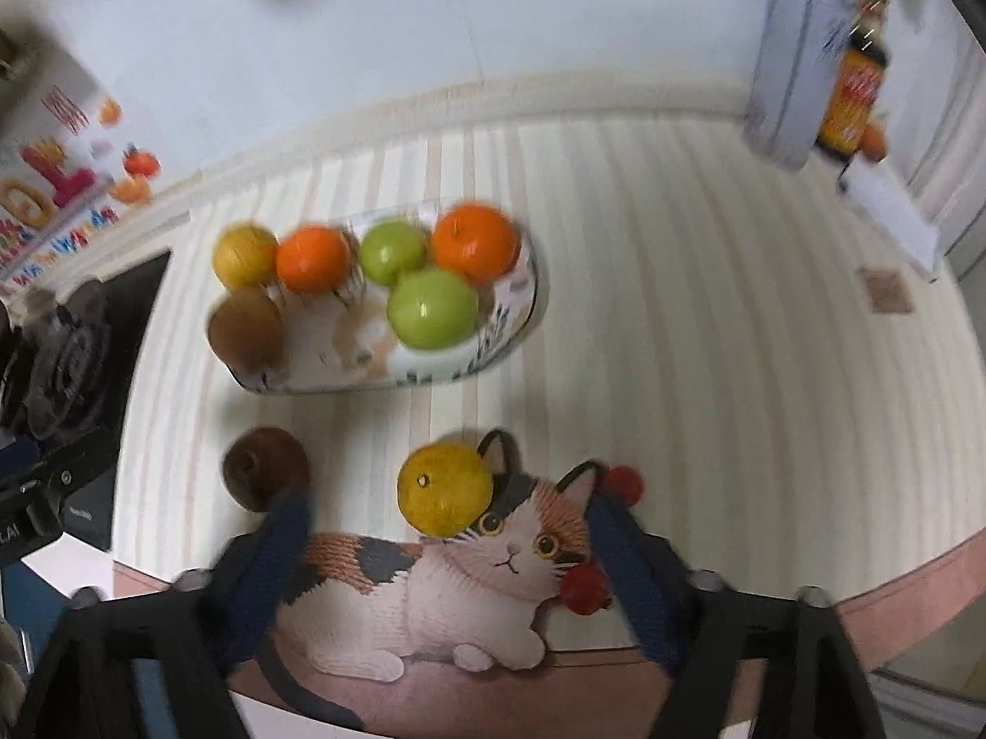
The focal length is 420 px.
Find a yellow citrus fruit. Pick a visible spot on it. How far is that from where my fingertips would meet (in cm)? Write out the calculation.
Where the fingertips would meet: at (451, 497), depth ≈ 12.9 cm
Yellow citrus fruit: at (444, 483), depth ≈ 22.6 cm
Ahead = object depth - fingertip depth = 22.6 - 12.9 = 9.7 cm
Right of the fingertips ≈ -0.3 cm
Down from the fingertips ≈ 1.9 cm
Straight-line distance = √(ahead² + right² + down²) = √(9.7² + (-0.3)² + 1.9²) = 9.9 cm
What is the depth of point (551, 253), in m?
0.321
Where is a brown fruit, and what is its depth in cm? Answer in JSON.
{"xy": [266, 461], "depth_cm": 26.3}
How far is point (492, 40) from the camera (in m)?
0.304
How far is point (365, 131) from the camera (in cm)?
40.2
